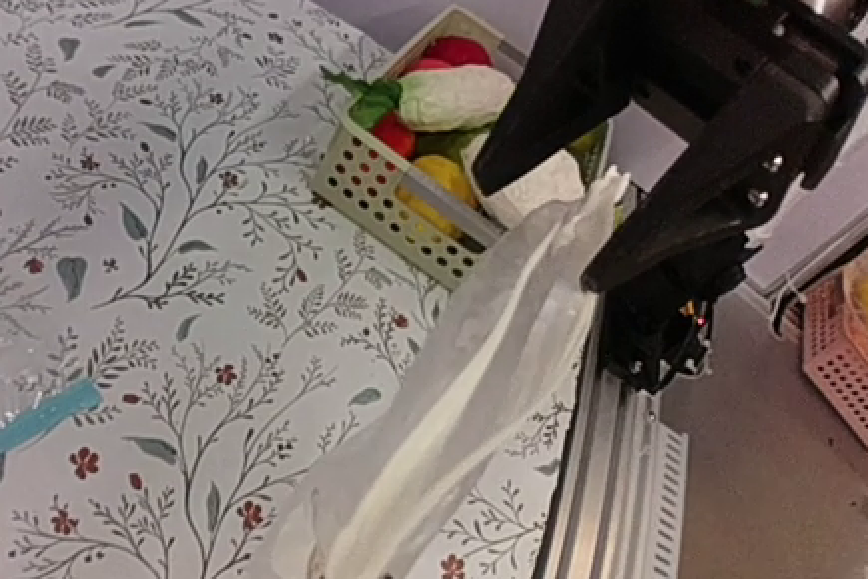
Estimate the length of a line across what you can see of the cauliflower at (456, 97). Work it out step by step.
Actual span ≈ 4.8 cm
Opposite edges: (453, 69), (460, 129)
Span in pixels = √((460 - 453)² + (129 - 69)²) = 60 px
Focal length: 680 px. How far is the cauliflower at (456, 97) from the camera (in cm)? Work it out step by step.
Depth = focal length · actual span / span in pixels = 680 · 4.8 / 60 = 54.4 cm
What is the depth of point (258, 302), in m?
0.449
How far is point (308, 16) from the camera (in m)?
0.691
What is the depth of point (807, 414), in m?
0.671
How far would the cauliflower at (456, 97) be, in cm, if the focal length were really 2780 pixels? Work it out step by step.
Depth = focal length · actual span / span in pixels = 2780 · 4.8 / 60 = 222.4 cm
